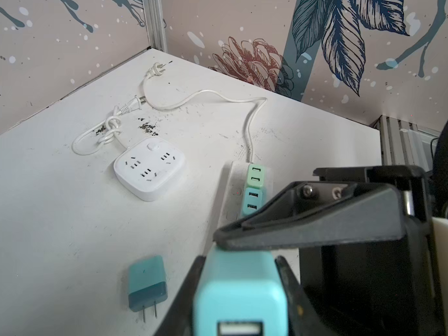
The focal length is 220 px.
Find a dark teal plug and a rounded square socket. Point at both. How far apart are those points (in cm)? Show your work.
Dark teal plug: pixel (147, 283), depth ≈ 26.6 cm
Rounded square socket: pixel (150, 173), depth ≈ 36.1 cm
Difference in the image plane ≈ 11.6 cm
Depth difference = 36.1 − 26.6 = 9.5 cm
Total distance = √(difference in the image plane² + depth difference²) = √(11.6² + 9.5²) = 15.0 cm
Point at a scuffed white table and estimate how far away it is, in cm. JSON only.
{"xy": [30, 220], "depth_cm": 31.9}
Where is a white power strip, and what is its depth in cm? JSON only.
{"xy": [233, 187], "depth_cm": 36.5}
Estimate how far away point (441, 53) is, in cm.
46.9
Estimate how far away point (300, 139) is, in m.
0.502
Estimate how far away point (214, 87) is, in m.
0.598
